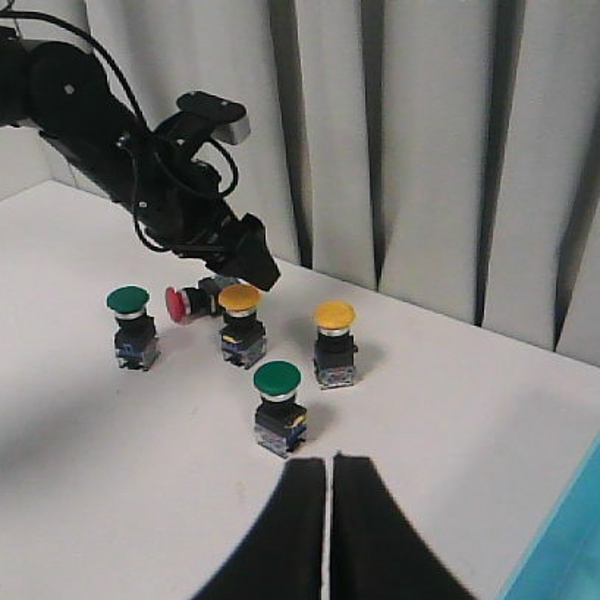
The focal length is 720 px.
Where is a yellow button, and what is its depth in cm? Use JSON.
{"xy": [335, 314], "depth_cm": 64.1}
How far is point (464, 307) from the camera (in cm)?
75.4
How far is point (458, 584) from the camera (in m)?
0.079
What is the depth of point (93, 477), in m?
0.596
